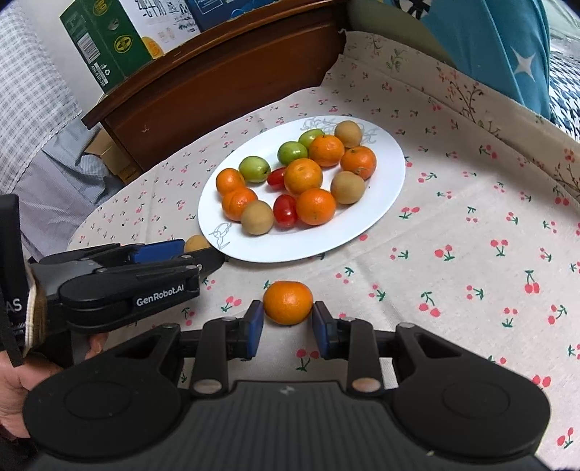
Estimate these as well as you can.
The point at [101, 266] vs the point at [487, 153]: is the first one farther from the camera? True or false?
False.
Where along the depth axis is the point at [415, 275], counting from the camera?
16.1 cm.
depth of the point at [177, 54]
30.8 cm.
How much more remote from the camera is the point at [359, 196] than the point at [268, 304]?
5.0 cm.
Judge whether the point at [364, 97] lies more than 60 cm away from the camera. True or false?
False.
